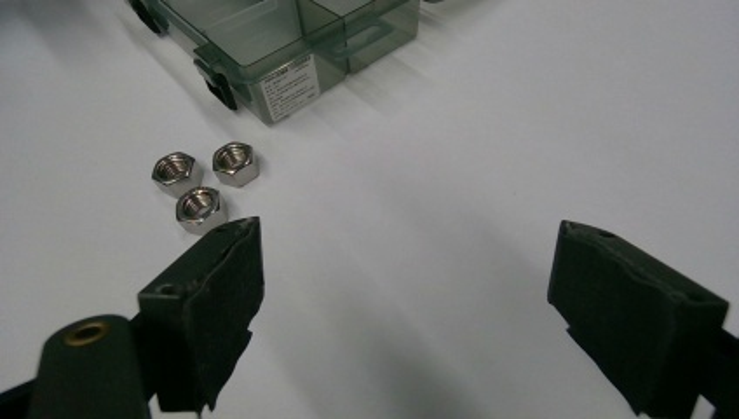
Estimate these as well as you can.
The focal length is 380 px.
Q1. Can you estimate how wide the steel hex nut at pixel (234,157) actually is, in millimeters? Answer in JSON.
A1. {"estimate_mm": 22}

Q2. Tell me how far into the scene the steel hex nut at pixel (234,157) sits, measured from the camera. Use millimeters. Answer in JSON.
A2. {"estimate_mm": 203}

